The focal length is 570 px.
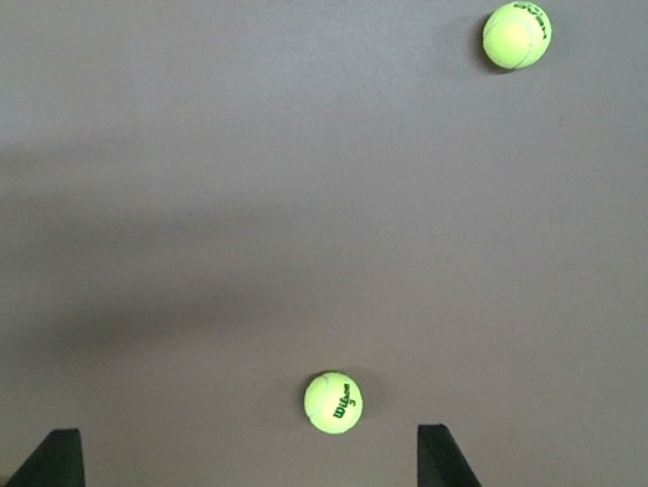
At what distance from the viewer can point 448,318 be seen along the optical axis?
69.8cm

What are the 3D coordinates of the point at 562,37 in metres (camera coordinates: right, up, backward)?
(0.259, 0.225, -0.628)

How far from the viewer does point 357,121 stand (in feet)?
2.08

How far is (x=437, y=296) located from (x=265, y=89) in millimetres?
314

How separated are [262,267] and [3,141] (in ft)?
1.07

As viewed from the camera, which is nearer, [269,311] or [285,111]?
[285,111]

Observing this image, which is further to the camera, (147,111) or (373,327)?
(373,327)

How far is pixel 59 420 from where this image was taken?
2.288 feet

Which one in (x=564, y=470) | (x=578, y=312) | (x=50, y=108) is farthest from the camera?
(x=564, y=470)

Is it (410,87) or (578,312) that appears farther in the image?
(578,312)

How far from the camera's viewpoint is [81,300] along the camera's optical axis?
66.4cm

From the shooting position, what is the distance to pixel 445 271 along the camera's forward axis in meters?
0.68

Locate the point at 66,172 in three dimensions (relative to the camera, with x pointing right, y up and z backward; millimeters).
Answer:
(-293, 80, -627)

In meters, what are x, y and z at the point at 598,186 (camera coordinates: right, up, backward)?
(0.316, 0.066, -0.670)

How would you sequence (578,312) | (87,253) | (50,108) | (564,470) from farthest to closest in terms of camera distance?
(564,470), (578,312), (87,253), (50,108)

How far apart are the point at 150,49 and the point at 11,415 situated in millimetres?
482

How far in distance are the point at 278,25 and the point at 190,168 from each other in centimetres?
18.4

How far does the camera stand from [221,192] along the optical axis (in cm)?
64.4

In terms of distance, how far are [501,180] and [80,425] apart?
593 millimetres

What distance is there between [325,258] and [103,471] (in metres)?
0.40

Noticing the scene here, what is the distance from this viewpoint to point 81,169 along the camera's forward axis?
0.63 m

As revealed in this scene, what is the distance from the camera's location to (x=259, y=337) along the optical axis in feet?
2.26

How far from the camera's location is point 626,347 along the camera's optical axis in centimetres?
72.1
